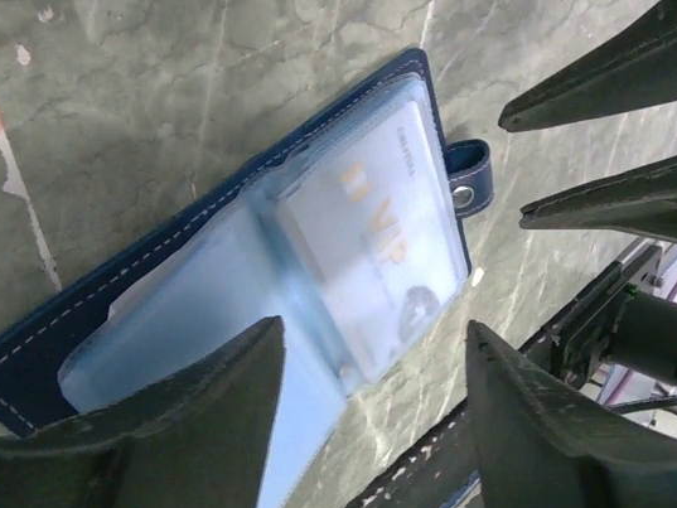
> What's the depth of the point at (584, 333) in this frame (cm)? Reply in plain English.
Around 37.5 centimetres.
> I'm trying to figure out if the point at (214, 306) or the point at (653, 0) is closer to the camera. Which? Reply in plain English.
The point at (214, 306) is nearer.
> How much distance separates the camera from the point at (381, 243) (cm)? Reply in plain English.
Depth: 17.9 centimetres.
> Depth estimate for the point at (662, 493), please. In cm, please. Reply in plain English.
It's about 3.8 centimetres away.
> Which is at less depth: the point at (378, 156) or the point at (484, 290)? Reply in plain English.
The closer one is the point at (378, 156).
